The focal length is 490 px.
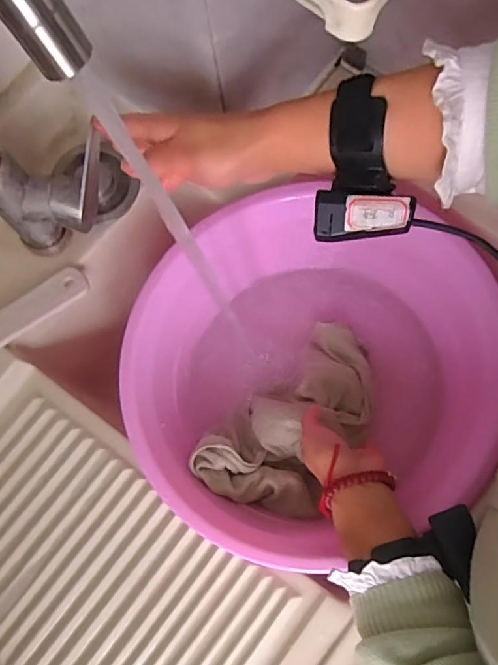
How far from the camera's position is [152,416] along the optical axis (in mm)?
458

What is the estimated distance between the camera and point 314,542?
406mm

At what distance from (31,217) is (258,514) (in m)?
0.339

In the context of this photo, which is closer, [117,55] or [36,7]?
[36,7]

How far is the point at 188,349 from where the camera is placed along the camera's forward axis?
0.534 m

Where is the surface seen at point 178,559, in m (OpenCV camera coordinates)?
(-0.062, 0.214, 0.419)

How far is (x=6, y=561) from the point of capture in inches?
17.00

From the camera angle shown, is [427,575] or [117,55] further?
[117,55]

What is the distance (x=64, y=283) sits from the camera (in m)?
0.511

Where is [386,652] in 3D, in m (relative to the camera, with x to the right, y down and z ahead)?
(0.091, 0.214, 0.277)

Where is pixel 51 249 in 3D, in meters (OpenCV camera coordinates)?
(-0.189, -0.065, 0.531)

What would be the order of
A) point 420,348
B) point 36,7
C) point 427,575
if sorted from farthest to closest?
point 420,348 > point 427,575 > point 36,7

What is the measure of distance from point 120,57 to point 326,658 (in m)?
0.539

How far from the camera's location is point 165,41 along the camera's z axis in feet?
1.368

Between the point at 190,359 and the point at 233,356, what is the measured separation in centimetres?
4.7

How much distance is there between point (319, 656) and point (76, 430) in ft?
0.993

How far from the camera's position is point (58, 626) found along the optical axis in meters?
0.404

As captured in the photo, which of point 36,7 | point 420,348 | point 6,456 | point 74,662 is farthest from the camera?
point 420,348

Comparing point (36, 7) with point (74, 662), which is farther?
point (74, 662)

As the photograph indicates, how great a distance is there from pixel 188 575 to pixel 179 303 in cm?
26.4

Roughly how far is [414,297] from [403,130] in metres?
0.226

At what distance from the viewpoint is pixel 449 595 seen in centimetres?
30.1

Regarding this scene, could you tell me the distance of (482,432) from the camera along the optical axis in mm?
437
